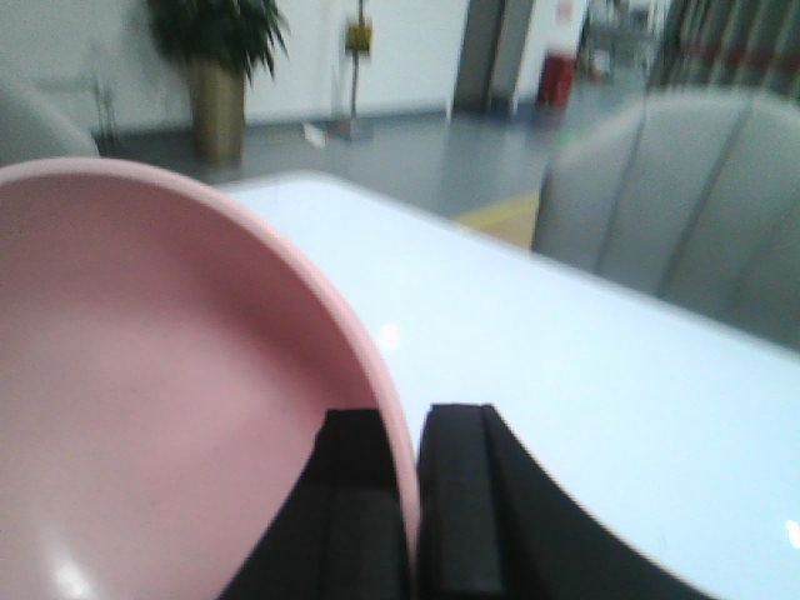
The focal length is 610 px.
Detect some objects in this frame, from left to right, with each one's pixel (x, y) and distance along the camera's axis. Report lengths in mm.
- gray upholstered chair: [31, 126]; 848 mm
- gray upholstered chair: [690, 200]; 1013 mm

